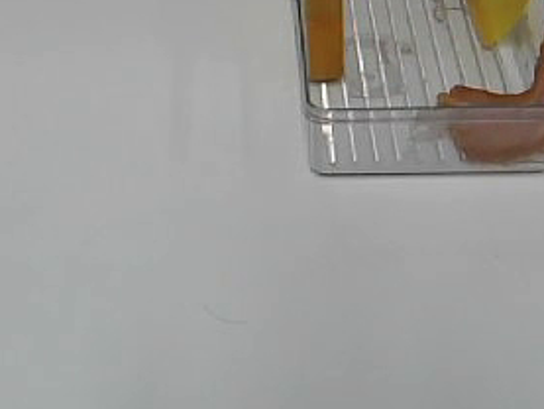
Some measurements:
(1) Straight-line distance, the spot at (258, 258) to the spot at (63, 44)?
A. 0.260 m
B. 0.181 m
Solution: B.
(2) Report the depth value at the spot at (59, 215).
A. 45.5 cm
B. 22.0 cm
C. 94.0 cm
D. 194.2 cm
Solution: A.
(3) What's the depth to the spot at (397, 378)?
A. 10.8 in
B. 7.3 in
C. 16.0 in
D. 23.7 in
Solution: C.
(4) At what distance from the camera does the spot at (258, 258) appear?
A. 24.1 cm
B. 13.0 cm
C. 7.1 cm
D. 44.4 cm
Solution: D.
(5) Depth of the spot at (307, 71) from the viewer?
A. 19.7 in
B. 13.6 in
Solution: A.
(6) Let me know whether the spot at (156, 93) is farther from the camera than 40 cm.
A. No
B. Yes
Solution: B.
